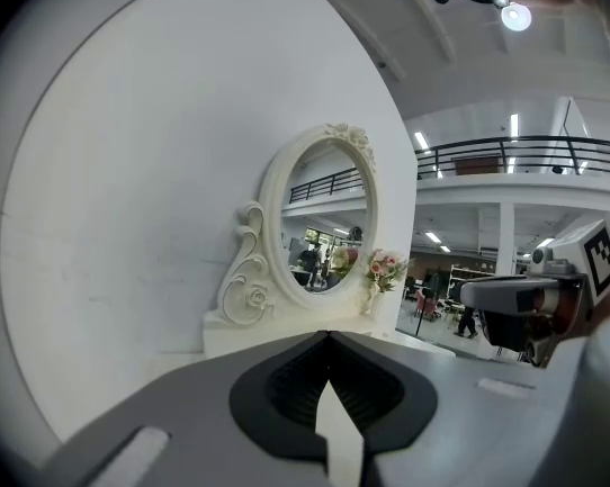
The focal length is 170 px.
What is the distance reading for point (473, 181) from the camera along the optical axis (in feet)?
5.952

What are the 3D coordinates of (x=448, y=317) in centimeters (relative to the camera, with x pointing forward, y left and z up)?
(379.9, -432.1, -224.7)

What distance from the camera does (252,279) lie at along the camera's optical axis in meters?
0.424

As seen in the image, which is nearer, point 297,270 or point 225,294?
point 225,294

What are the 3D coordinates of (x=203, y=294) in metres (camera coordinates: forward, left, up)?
(0.393, 0.260, -0.124)

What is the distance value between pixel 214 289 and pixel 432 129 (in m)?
5.603

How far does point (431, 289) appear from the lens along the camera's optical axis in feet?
9.002

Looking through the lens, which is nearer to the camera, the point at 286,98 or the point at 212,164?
the point at 212,164

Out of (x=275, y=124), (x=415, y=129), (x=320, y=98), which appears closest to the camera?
(x=275, y=124)

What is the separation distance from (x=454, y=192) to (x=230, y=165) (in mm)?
3251

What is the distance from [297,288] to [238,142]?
437mm

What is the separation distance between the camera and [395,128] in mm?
901

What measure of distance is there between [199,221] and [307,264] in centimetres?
34.3

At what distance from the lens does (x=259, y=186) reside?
45.2 centimetres

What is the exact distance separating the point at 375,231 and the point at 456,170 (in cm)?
319.4

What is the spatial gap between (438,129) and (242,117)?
17.502ft

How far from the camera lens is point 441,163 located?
2438mm

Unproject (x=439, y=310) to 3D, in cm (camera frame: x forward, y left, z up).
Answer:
(413.9, -422.3, -212.8)

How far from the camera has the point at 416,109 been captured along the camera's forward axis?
121.80 inches

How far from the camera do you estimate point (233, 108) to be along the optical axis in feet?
1.273

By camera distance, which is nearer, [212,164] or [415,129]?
[212,164]

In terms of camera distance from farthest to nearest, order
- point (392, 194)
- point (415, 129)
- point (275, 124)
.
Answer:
point (415, 129), point (392, 194), point (275, 124)

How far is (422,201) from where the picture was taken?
2.701 metres
